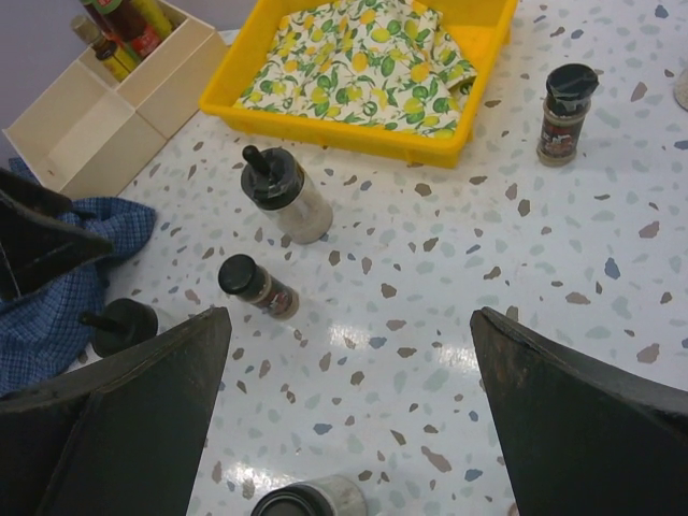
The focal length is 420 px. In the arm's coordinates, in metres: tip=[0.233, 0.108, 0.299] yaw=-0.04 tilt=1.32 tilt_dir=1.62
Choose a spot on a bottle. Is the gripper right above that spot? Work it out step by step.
Bottle: pixel (275, 182)
Spot straight below the gripper: (447, 405)
Gap right in the image ≈ -0.136 m
Gap up in the image ≈ 0.203 m
Image right, in the arm's axes = (cos(yaw), sin(yaw)) = (cos(-0.04), sin(-0.04)) = (0.999, -0.040)
Image up, in the arm's axes = (-sin(yaw), cos(yaw)) = (0.040, 0.999)
Move = gap right × image right + gap up × image up = -0.136 × (0.999, -0.040) + 0.203 × (0.040, 0.999) = (-0.128, 0.208) m
Target = tip + move = (0.233, 0.108) + (-0.128, 0.208) = (0.105, 0.316) m
Length of the move = √((-0.128)² + 0.208²) = 0.244 m
Lined up (within 0.02 m)? 0.244 ≥ 0.02, so no
